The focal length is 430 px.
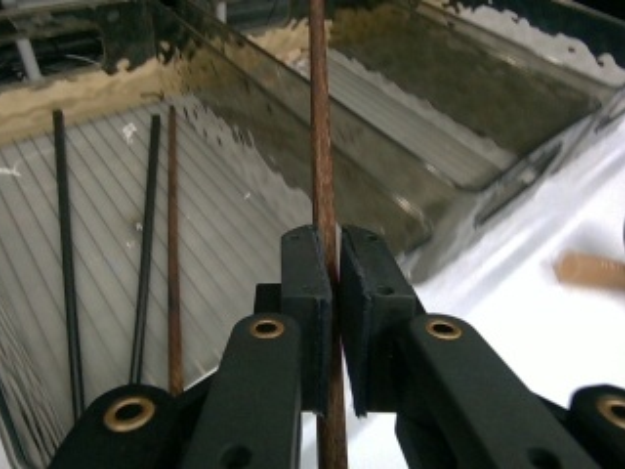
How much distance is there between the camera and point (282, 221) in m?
0.264

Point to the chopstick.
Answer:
(323, 147)

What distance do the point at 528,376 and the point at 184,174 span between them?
0.233 meters

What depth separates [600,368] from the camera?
0.773 feet

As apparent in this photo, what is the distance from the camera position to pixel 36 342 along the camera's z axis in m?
0.192

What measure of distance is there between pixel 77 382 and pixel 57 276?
6.4 cm

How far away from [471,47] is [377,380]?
1.032 ft

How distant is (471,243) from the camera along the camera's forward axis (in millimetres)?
275

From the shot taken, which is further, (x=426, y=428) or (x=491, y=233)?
(x=491, y=233)

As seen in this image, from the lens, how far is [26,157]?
0.874ft

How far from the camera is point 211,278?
22.9cm

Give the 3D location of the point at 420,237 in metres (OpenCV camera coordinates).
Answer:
(0.042, 0.001, 0.168)

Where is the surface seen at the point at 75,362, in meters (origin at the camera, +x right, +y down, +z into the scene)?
(-0.107, 0.058, 0.185)

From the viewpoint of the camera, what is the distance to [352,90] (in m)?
0.380

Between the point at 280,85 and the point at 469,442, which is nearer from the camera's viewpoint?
the point at 469,442

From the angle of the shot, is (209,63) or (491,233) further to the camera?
(491,233)

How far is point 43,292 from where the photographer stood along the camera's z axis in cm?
20.8

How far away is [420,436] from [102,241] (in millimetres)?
215
